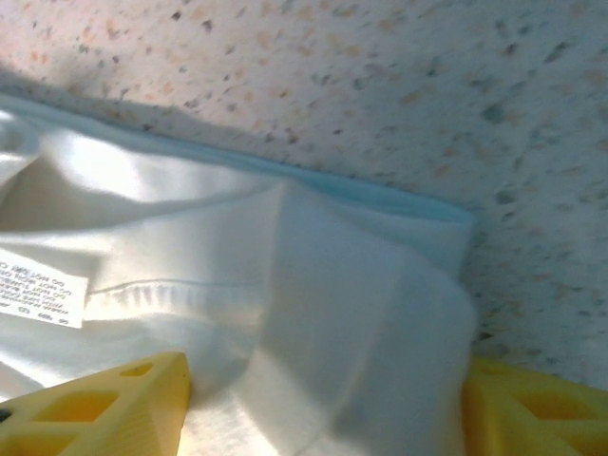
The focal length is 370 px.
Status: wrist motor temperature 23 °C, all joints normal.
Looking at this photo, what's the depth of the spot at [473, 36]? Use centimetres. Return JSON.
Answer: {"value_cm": 7}
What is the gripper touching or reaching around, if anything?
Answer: Pale, light-blue or white fabric
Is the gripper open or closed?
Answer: The gripper is open, with a wide gap between its two fingers.
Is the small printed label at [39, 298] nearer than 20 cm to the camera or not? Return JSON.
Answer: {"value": true}
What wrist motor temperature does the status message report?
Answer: 23 °C
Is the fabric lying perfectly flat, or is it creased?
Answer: The fabric is creased and partly folded over.
